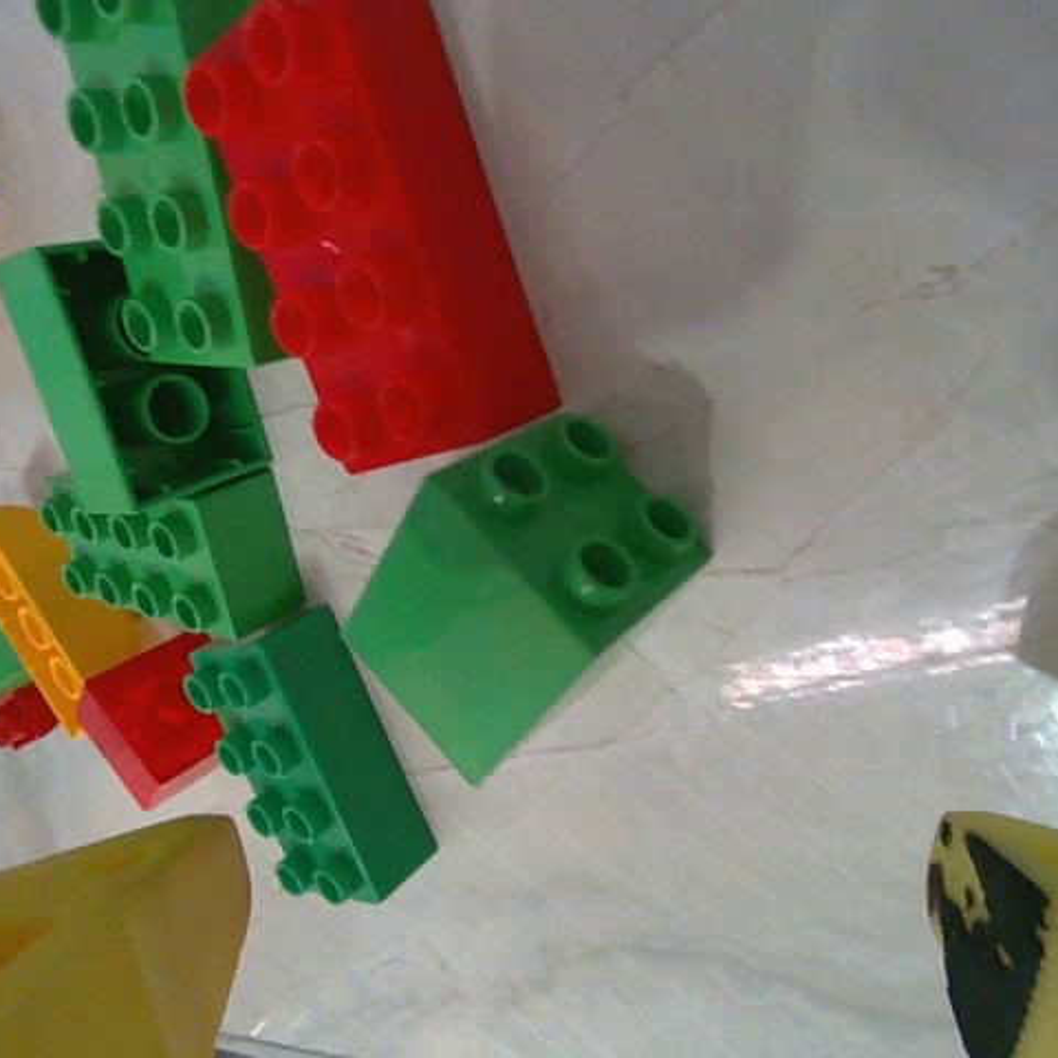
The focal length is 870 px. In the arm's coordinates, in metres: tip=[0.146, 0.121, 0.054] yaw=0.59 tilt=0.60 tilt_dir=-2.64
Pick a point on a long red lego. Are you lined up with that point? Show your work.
Long red lego: pixel (329, 104)
Going straight down, the gripper lands at: (762, 662)
Error right in the picture ≈ -0.057 m
Error up in the picture ≈ 0.077 m
Picture right, in the arm's axes = (cos(yaw), sin(yaw)) = (cos(0.59), sin(0.59)) = (0.831, 0.556)
Picture up, in the arm's axes = (-sin(yaw), cos(yaw)) = (-0.556, 0.831)
Move = error right × picture right + error up × picture up = -0.057 × (0.831, 0.556) + 0.077 × (-0.556, 0.831) = (-0.090, 0.032) m
Goal = tip + move = (0.146, 0.121) + (-0.090, 0.032) = (0.056, 0.153) m
Length of the move = √((-0.090)² + 0.032²) = 0.096 m
Lined up (within 0.02 m)? 0.096 ≥ 0.02, so no
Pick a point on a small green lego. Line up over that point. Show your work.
Small green lego: pixel (305, 737)
Going straight down, the gripper lands at: (762, 662)
Error right in the picture ≈ -0.090 m
Error up in the picture ≈ -0.039 m
Picture right, in the arm's axes = (cos(yaw), sin(yaw)) = (cos(0.59), sin(0.59)) = (0.831, 0.556)
Picture up, in the arm's axes = (-sin(yaw), cos(yaw)) = (-0.556, 0.831)
Move = error right × picture right + error up × picture up = -0.090 × (0.831, 0.556) + (-0.039) × (-0.556, 0.831) = (-0.053, -0.082) m
Goal = tip + move = (0.146, 0.121) + (-0.053, -0.082) = (0.093, 0.039) m
Length of the move = √((-0.053)² + (-0.082)²) = 0.098 m
Lined up before moving (within 0.02 m)? 0.098 ≥ 0.02, so no
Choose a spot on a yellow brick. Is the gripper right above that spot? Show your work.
Yellow brick: pixel (65, 638)
Going straight down, the gripper lands at: (762, 662)
Error right in the picture ≈ -0.182 m
Error up in the picture ≈ -0.044 m, after correcting for the viewing angle (in raw pixels, the point is above the landing spot)
Picture right, in the arm's axes = (cos(yaw), sin(yaw)) = (cos(0.59), sin(0.59)) = (0.831, 0.556)
Picture up, in the arm's axes = (-sin(yaw), cos(yaw)) = (-0.556, 0.831)
Move = error right × picture right + error up × picture up = -0.182 × (0.831, 0.556) + (-0.044) × (-0.556, 0.831) = (-0.127, -0.138) m
Goal = tip + move = (0.146, 0.121) + (-0.127, -0.138) = (0.019, -0.017) m
Length of the move = √((-0.127)² + (-0.138)²) = 0.188 m
Lined up (within 0.02 m)? 0.188 ≥ 0.02, so no
